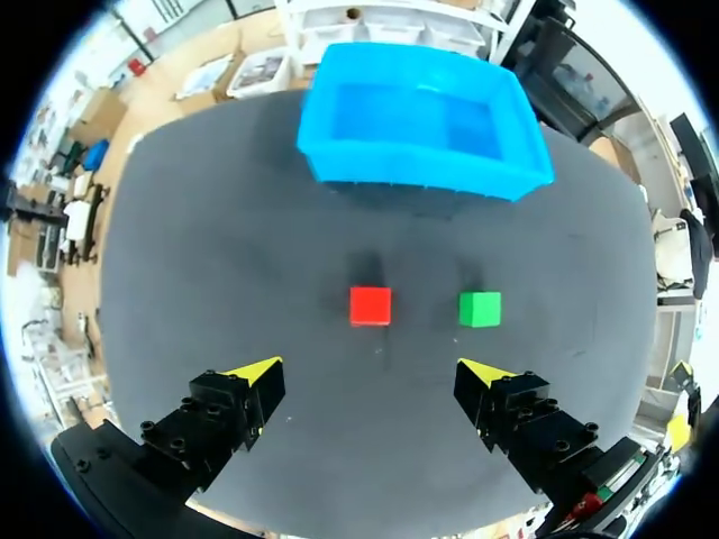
> Can you tell how far the red cube located at (371,302) is from the camera? Measure in centimetres.
19
> gripper aperture needed for the red cube located at (371,302)? Measure in centimetres.
3
> Say the depth of the blue plastic box located at (410,115). Measure in centimetres.
23
